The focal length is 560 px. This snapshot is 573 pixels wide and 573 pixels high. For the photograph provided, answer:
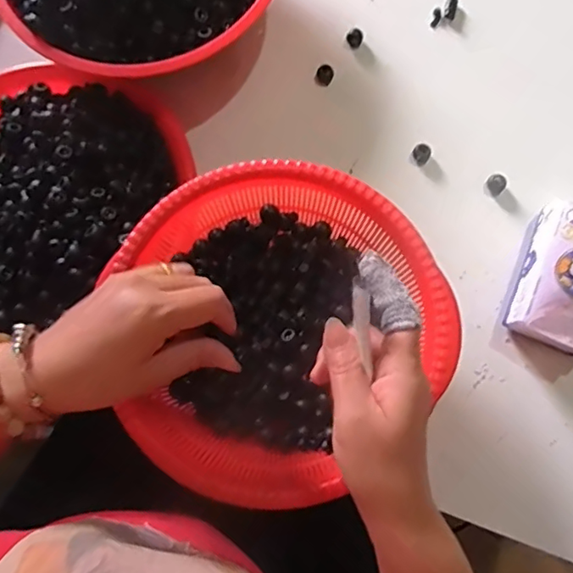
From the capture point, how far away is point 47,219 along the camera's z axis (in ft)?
1.471

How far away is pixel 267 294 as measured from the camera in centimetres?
45.1

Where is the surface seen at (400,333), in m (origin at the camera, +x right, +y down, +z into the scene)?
(0.065, 0.027, 0.316)

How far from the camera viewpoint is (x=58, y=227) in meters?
0.449

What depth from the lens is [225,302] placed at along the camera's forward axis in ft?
1.066

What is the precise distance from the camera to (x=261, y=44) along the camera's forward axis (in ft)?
1.711

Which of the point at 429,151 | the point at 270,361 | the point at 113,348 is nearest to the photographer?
the point at 113,348

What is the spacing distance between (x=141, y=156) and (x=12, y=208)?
0.375ft

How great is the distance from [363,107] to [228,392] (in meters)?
0.285

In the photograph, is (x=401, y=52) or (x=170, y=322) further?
(x=401, y=52)

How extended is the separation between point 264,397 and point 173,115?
0.264m

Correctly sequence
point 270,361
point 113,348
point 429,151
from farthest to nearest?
point 429,151 → point 270,361 → point 113,348

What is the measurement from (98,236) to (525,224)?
357 millimetres

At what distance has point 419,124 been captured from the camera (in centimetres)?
50.4

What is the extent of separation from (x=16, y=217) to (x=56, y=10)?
168 millimetres

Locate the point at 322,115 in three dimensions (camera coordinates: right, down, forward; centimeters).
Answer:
(3.3, -15.8, 51.5)

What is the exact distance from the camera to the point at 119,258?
399 mm

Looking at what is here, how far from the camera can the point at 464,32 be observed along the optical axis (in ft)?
1.691

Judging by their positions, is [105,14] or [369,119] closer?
[105,14]

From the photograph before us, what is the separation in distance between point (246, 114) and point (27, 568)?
39.6cm

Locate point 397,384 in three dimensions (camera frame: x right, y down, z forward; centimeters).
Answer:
(6.0, 5.4, 30.3)

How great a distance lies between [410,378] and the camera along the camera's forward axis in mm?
307

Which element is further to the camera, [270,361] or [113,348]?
[270,361]
